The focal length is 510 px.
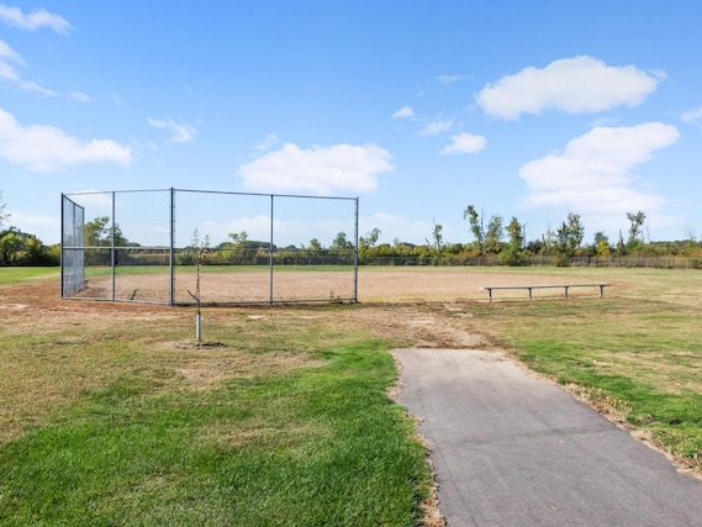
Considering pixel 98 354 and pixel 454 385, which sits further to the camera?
pixel 98 354

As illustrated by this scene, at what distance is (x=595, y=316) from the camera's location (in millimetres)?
14139

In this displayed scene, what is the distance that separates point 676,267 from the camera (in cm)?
5561

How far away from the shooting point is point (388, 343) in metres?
9.55

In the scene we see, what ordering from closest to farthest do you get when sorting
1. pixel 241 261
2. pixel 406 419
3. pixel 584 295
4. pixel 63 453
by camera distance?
pixel 63 453 → pixel 406 419 → pixel 584 295 → pixel 241 261

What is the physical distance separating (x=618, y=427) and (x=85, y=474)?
4.63 meters

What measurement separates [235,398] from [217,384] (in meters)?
0.66

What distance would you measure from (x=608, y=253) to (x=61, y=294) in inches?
2980

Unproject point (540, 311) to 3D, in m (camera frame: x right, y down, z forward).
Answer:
(5.69, 1.44, 15.25)

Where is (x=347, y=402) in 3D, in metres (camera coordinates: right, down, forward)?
(-0.04, 1.49, 5.43)

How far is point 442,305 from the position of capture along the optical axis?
16.9 metres

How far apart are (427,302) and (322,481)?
567 inches

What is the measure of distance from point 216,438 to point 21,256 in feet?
173

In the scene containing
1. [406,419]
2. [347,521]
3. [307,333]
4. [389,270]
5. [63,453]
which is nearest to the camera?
[347,521]

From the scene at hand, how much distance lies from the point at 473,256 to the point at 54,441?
69207 millimetres

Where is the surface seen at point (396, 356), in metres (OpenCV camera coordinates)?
(0.75, 1.52, 8.36)

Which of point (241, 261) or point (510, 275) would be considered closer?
point (241, 261)

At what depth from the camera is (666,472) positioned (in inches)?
154

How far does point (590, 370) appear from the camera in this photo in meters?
7.17

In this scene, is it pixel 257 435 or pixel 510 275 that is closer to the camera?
pixel 257 435

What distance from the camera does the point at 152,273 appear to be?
80.2 ft

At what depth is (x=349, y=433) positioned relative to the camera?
178 inches

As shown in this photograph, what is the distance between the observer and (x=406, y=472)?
12.4 feet
